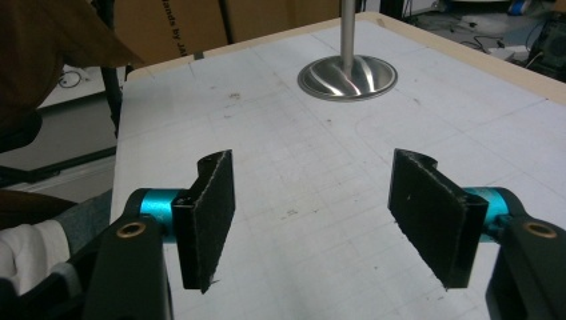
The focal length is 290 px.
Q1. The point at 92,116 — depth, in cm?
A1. About 176.1 centimeters.

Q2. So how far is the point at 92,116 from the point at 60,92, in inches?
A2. About 15.4 inches.

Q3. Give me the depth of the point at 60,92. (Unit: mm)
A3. About 1910 millimeters.

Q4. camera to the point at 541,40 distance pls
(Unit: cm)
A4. About 126.6 centimeters.

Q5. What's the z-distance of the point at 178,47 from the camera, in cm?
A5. About 166.9 centimeters.

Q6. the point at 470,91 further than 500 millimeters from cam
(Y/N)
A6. N.

